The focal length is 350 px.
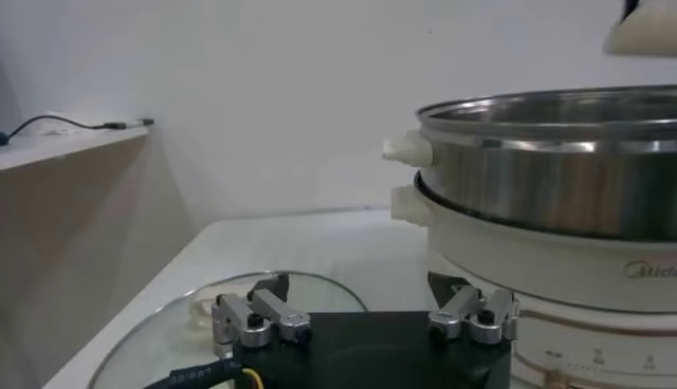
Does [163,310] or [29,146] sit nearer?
[163,310]

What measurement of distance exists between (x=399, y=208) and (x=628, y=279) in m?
0.192

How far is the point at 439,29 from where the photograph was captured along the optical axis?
24.48 inches

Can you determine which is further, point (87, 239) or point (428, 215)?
point (87, 239)

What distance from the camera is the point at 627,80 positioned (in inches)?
24.74

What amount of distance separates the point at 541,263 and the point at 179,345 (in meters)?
0.384

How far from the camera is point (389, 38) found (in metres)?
0.635

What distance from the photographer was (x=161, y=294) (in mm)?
512

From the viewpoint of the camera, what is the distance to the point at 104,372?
0.375m

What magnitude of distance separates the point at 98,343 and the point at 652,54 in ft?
2.149

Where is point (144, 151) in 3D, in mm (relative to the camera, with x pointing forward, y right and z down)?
(754, -422, -105)

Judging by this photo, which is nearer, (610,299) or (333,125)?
(610,299)

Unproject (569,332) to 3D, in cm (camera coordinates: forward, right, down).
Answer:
(25.3, 16.9, 9.7)

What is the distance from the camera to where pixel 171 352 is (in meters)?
0.393

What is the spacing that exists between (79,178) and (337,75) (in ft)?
2.066

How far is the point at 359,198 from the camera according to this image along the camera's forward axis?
29.26 inches

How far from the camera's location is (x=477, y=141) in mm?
264
